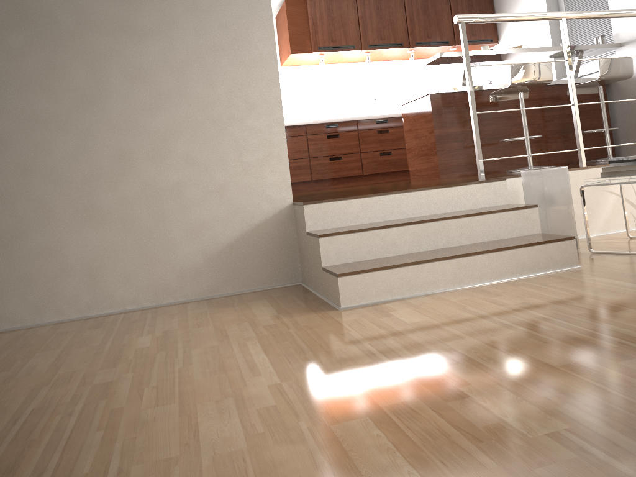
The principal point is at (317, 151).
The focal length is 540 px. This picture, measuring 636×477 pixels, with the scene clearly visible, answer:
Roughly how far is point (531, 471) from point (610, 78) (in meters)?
4.28

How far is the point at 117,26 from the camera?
114 inches

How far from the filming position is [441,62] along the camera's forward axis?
483cm

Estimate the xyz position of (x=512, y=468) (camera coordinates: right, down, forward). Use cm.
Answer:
(35, 57, 97)

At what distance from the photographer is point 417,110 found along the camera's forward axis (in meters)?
4.99

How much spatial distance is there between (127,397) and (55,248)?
1431 mm

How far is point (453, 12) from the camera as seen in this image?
6.78 m

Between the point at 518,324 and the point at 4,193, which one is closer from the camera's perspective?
the point at 518,324

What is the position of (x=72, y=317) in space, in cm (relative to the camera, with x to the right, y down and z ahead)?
(-123, 83, 272)

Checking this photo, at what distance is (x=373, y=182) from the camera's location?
6359 mm

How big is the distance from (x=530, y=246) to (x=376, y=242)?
2.36ft

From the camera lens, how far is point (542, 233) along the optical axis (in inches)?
112

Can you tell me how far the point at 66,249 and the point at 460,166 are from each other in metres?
3.24

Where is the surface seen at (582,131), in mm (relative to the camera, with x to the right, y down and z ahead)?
(2484, -189, 5100)

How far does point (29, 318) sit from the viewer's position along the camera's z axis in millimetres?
2675

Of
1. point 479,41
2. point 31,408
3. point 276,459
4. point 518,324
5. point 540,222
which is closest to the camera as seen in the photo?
point 276,459

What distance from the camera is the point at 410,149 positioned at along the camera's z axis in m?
5.22

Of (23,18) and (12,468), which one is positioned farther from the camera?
(23,18)

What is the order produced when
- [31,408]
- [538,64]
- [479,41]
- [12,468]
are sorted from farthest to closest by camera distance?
[479,41] → [538,64] → [31,408] → [12,468]

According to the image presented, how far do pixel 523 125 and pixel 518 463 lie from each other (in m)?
3.82

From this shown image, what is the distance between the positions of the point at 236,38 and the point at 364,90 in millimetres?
3923

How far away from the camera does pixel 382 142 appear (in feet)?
21.0
